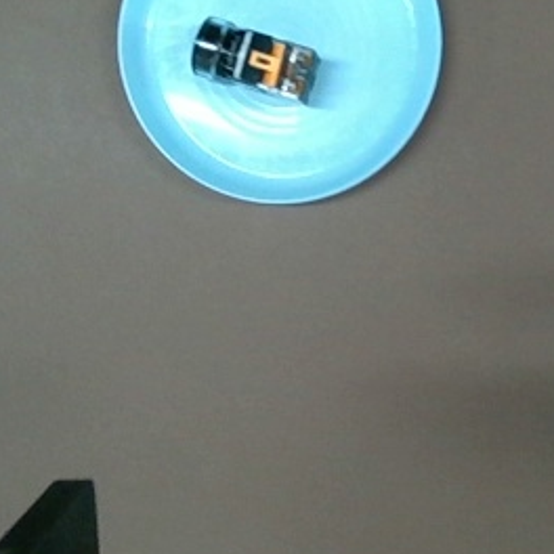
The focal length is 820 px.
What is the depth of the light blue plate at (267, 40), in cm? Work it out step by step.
True span: about 18.6 cm
Edges: (118, 40), (441, 40)
Span in pixels = 441 - 118 = 323 px
Distance = focal length * true span / span in pixels = 820 * 18.6 / 323 = 47.2 cm
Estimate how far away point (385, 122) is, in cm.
47.8
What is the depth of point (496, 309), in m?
0.489
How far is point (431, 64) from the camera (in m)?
0.468
